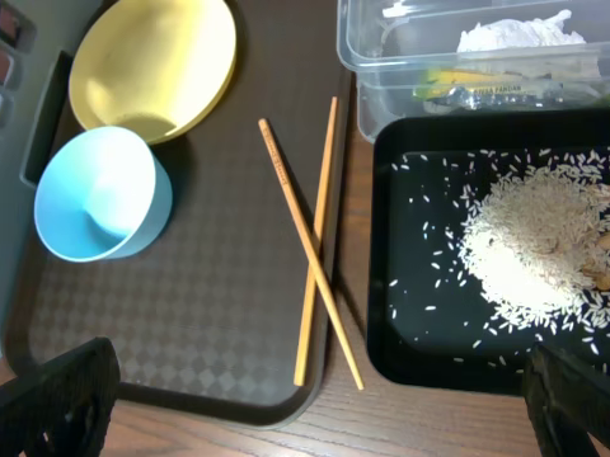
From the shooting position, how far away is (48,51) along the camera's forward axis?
16.44 inches

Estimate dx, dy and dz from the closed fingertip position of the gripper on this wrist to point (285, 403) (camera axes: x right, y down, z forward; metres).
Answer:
(-0.017, 0.097, 0.215)

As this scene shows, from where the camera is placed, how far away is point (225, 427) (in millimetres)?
320

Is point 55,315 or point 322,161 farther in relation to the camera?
point 55,315

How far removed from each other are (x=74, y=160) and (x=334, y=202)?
9.43 inches

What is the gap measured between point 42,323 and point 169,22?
32.5 centimetres

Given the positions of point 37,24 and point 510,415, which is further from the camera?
point 37,24

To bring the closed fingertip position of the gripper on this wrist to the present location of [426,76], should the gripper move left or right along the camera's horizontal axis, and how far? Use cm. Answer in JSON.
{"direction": "right", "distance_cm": 7.6}

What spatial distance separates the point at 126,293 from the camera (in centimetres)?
37.0

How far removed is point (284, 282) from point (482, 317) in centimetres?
15.1

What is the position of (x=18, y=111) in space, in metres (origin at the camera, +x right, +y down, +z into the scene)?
(-0.271, -0.111, 0.393)

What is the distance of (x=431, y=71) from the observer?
0.835ft

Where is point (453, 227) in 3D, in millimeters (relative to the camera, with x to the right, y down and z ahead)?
(112, 0, 309)

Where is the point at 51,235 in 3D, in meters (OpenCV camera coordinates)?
(-0.215, 0.006, 0.354)

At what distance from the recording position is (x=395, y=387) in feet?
0.962

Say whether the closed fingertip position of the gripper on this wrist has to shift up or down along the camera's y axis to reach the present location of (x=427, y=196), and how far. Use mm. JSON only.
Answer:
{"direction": "up", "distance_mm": 60}

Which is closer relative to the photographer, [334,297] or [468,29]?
[334,297]

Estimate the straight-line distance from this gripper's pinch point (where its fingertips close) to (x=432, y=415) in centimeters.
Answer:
22.8

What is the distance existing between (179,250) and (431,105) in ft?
0.789

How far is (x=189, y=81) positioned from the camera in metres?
0.407

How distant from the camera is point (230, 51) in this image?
0.389 metres

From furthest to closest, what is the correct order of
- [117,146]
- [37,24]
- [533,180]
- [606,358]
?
[37,24], [117,146], [533,180], [606,358]

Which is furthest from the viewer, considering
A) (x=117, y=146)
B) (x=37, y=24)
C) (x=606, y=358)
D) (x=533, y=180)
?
(x=37, y=24)

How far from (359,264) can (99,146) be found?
0.835 ft

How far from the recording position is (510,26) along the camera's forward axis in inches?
11.82

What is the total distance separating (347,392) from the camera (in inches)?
11.86

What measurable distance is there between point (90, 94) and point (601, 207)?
0.472 metres
